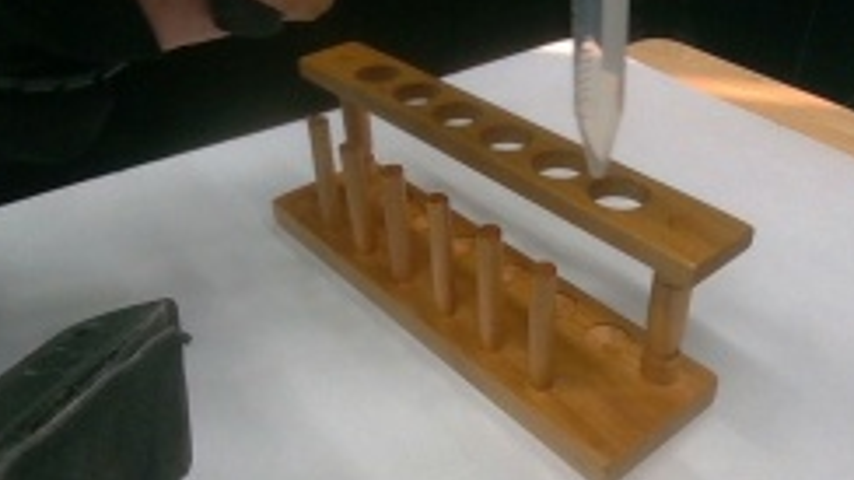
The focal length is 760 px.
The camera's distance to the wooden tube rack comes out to 304mm.
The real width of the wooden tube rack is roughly 101mm.
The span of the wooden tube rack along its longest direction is 212mm.
